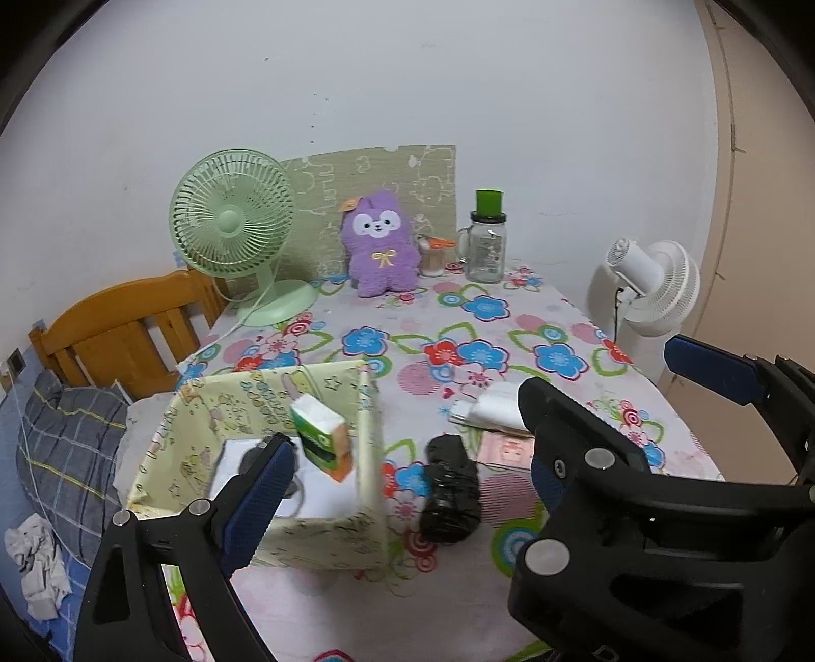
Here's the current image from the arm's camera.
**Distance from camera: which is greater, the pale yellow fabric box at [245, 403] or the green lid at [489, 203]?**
The green lid

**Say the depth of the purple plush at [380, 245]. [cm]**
Approximately 56.2 centimetres

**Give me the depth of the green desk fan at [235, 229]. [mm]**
Approximately 389 millimetres

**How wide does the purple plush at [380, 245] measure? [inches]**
Approximately 5.3 inches

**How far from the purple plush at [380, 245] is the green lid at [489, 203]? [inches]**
Approximately 8.8 inches

